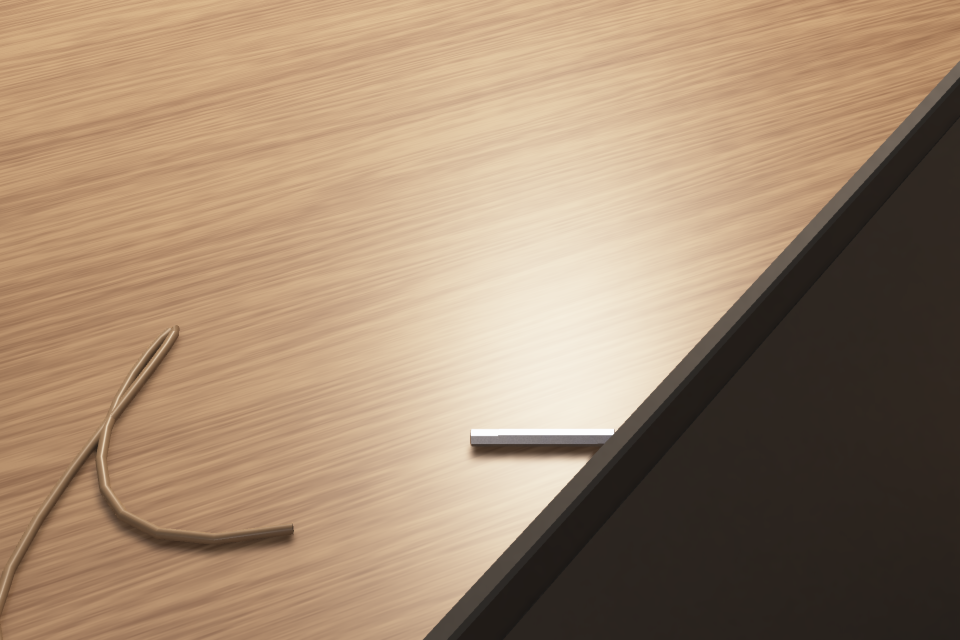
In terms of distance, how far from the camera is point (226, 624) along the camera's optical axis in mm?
526

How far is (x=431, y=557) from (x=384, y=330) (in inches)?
5.78

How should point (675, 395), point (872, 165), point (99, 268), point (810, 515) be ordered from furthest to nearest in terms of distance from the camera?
point (99, 268) > point (872, 165) > point (810, 515) > point (675, 395)

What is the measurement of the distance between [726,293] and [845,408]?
0.295 m

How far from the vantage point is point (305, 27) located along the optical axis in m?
0.924

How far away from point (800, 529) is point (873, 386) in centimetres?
5.2

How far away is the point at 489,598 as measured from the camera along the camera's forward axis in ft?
0.921

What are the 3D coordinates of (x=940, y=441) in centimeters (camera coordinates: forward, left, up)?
(41.3, -13.4, -3.5)

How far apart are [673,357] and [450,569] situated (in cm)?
15.6

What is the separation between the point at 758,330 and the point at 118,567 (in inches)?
12.04

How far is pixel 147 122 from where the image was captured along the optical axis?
0.835 meters

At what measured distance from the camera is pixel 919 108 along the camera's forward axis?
425mm

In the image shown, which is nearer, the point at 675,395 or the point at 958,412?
the point at 675,395

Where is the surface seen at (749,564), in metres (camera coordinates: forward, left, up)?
(0.342, -0.065, -0.059)

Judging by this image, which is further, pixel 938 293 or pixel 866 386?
pixel 938 293

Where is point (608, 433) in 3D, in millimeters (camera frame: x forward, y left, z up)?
(586, -53, -47)

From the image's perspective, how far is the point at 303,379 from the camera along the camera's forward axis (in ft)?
2.088

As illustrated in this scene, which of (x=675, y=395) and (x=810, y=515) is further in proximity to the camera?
(x=810, y=515)

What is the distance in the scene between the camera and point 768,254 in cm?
69.1

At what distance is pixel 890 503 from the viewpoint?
15.38 inches

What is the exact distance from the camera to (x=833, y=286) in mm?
375

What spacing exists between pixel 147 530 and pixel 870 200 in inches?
12.46

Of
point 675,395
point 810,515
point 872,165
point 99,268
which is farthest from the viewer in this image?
point 99,268
